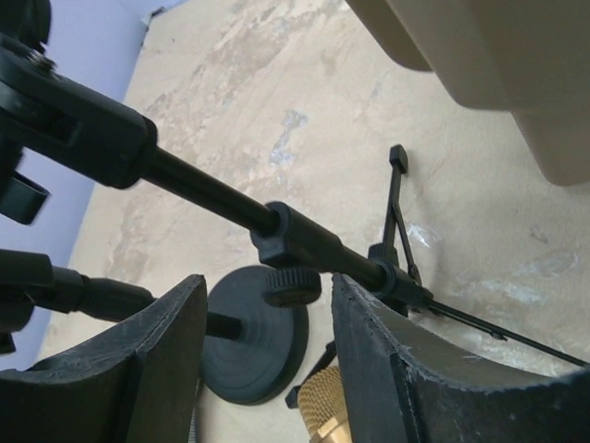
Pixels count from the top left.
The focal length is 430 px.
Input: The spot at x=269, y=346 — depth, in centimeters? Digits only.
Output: 31.6
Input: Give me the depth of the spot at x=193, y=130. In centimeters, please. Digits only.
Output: 50.2
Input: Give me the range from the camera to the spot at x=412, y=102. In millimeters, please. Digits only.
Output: 335
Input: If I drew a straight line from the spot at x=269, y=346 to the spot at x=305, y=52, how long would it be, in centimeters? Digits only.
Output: 28.6
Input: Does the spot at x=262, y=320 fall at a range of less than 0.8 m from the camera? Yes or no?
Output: yes
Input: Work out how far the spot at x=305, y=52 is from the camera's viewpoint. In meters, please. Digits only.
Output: 0.431
